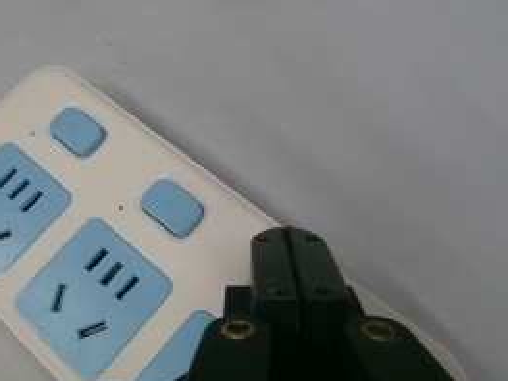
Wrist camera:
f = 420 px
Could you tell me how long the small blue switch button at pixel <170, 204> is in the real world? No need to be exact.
2 cm.
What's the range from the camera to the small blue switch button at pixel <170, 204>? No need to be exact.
12 cm.
